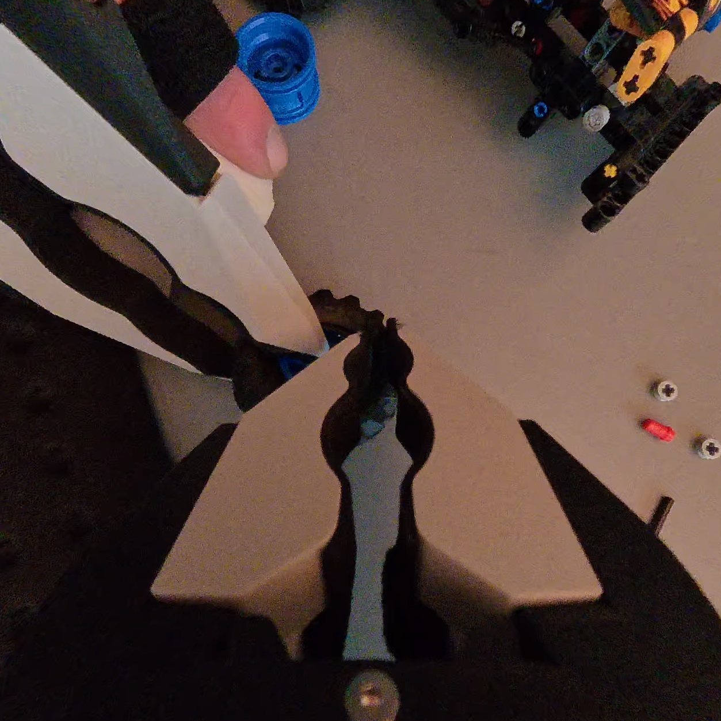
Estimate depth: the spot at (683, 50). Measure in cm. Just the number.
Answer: 19.8
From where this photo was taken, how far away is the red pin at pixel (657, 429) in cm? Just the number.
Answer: 16.6
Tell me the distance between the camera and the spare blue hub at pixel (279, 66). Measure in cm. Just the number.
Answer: 18.7
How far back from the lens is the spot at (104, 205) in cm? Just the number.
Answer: 11.0
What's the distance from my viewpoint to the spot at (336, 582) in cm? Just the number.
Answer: 7.3
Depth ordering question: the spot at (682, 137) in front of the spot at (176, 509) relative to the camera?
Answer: no
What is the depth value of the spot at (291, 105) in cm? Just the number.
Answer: 18.6
